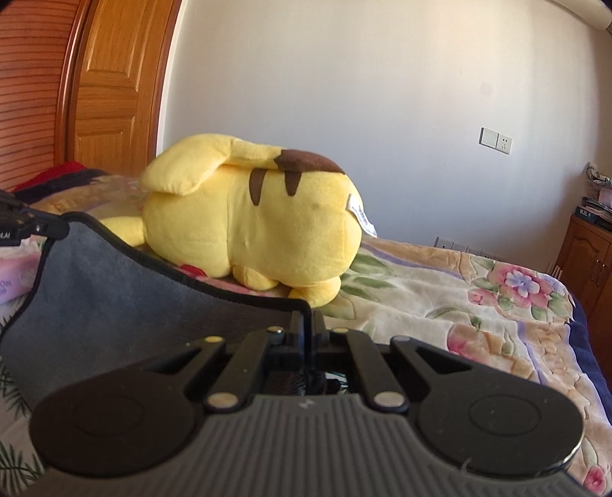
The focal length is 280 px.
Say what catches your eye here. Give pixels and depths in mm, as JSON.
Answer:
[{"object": "plush toy", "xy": [260, 237], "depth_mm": 394}]

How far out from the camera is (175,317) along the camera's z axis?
177 millimetres

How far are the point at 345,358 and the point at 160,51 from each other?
1.910 meters

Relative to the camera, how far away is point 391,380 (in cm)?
6.3

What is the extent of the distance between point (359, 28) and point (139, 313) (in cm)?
145.5

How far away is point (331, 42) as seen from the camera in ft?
3.611

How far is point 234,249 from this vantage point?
408 mm

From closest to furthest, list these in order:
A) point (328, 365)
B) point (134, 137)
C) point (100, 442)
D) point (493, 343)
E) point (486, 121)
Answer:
point (100, 442) < point (328, 365) < point (493, 343) < point (486, 121) < point (134, 137)

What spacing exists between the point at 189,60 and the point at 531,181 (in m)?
2.003

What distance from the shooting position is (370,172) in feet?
4.229

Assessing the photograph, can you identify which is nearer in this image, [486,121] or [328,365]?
[328,365]

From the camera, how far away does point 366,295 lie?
1.474 feet

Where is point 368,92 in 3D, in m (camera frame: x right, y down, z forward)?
(0.281, -0.738, 1.152)

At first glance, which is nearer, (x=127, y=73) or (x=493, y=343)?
(x=493, y=343)

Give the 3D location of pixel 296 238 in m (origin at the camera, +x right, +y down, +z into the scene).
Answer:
(-0.015, -0.016, 0.376)

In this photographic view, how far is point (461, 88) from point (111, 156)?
1.817 metres

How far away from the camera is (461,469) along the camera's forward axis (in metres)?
0.032

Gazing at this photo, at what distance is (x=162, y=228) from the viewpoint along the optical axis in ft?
1.316
